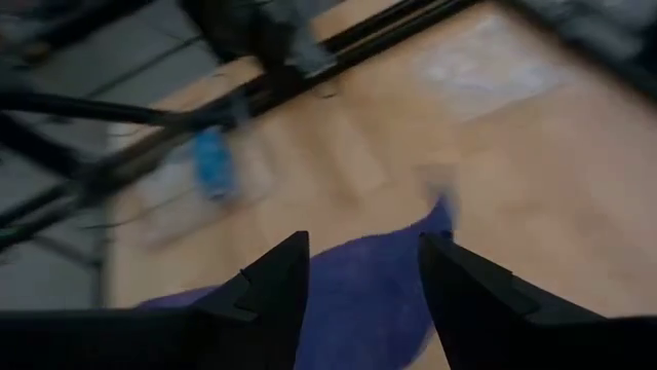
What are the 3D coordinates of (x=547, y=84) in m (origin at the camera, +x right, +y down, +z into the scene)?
(0.279, -0.131, 0.427)

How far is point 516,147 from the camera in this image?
1.303ft

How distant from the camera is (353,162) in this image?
0.454 metres

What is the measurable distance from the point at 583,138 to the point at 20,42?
100.7 cm

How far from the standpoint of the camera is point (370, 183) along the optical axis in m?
0.431

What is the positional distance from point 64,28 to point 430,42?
75.7cm

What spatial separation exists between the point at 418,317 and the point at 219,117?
418 mm

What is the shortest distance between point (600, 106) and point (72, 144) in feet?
2.401

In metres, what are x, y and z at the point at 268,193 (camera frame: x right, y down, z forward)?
(-0.089, 0.011, 0.469)

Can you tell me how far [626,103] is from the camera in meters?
0.384

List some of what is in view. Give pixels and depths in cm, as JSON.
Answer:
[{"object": "strip", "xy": [358, 293], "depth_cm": 35.7}]

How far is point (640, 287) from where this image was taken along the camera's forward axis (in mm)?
297

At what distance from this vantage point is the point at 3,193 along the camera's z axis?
632mm

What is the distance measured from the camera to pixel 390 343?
0.327 meters

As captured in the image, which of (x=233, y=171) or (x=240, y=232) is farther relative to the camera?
(x=233, y=171)

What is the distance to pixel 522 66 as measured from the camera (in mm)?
452

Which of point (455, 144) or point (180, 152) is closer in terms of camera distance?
point (455, 144)

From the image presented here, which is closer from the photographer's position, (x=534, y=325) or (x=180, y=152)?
(x=534, y=325)
